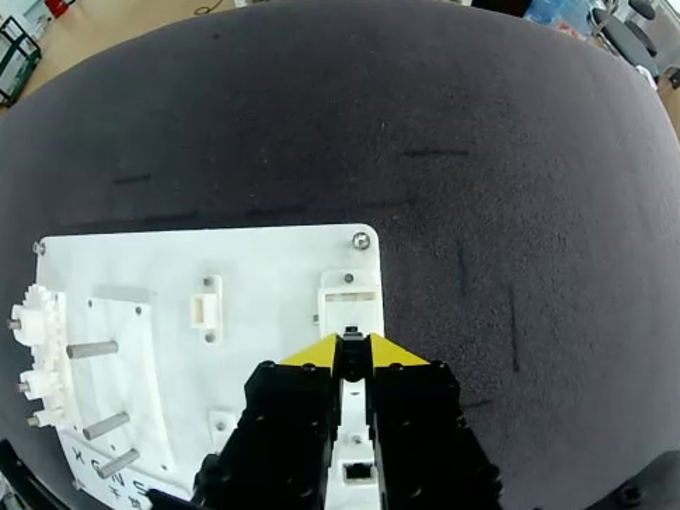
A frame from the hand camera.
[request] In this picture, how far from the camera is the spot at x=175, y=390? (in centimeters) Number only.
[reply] 14.8
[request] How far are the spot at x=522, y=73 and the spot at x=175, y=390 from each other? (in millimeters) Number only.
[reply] 349
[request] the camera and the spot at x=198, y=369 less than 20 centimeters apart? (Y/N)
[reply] Y.
